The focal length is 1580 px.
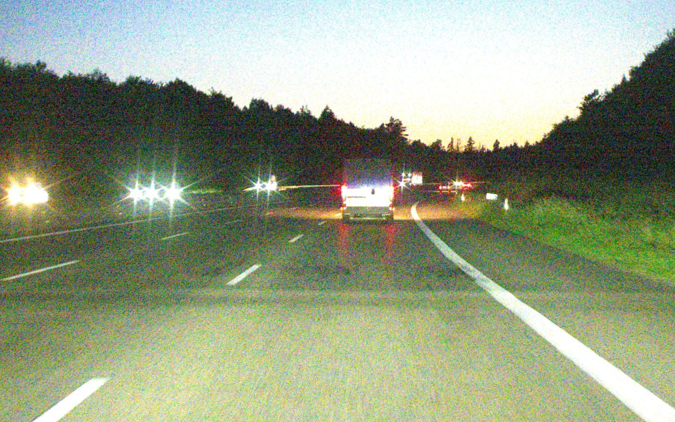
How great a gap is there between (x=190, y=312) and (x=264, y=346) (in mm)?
3456

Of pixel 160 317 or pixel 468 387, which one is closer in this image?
pixel 468 387

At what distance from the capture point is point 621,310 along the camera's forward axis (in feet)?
59.7

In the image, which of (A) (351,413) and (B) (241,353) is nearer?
(A) (351,413)

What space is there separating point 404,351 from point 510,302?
18.9ft

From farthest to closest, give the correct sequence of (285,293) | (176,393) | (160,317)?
1. (285,293)
2. (160,317)
3. (176,393)

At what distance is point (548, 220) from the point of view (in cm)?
4832

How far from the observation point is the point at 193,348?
13.8 m

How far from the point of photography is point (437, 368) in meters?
12.6

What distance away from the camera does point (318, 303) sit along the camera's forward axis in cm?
1866

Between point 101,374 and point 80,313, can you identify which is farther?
point 80,313

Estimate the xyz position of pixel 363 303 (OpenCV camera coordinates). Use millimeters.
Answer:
(309, 1091, 18748)

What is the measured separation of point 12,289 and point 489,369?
10.2m

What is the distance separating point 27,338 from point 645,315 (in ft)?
22.7

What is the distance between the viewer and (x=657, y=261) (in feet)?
91.1

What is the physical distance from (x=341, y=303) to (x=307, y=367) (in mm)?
6050

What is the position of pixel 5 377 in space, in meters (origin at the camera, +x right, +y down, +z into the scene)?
(-2.46, 1.23, 11.77)

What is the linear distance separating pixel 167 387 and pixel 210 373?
90 cm

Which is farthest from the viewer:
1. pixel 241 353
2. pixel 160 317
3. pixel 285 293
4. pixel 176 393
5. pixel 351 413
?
pixel 285 293

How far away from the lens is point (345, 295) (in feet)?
66.7

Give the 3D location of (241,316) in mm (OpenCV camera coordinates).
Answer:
(-1033, 1121, 16917)

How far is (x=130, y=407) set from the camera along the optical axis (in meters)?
10.4

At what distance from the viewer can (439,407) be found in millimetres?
10419
